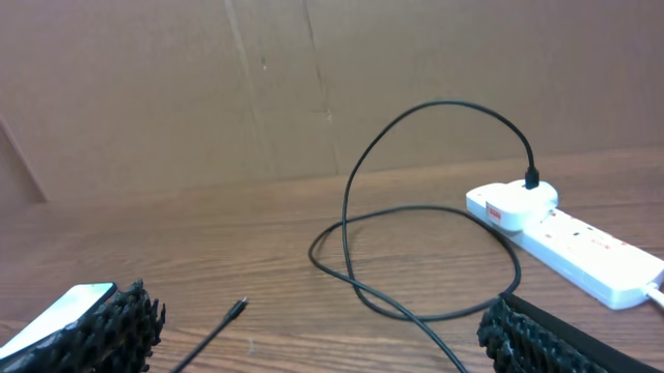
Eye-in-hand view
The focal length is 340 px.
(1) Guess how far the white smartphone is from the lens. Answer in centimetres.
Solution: Around 44.3 cm.
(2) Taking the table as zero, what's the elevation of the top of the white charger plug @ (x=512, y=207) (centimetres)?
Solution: Around 5.7 cm.
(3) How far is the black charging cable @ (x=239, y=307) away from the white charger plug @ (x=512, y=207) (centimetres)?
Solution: Around 31.4 cm.
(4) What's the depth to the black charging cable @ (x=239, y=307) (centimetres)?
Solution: Around 37.1 cm.
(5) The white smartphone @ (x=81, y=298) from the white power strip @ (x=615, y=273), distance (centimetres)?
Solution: Around 60.0 cm.
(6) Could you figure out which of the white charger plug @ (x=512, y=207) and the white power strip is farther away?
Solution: The white charger plug.
